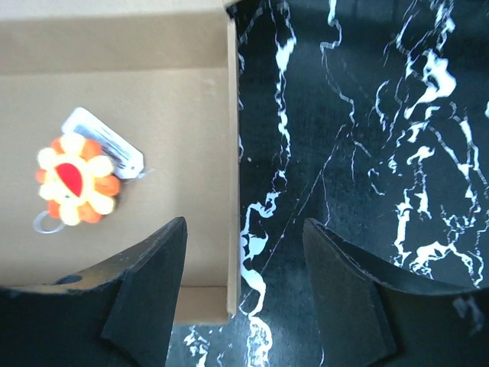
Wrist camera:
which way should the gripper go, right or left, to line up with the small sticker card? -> Left.
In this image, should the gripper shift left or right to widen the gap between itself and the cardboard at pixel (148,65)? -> Right.
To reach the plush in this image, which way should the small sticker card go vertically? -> Down.
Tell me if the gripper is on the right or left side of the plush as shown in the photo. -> Right.
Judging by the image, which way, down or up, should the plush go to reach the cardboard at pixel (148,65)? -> Up.
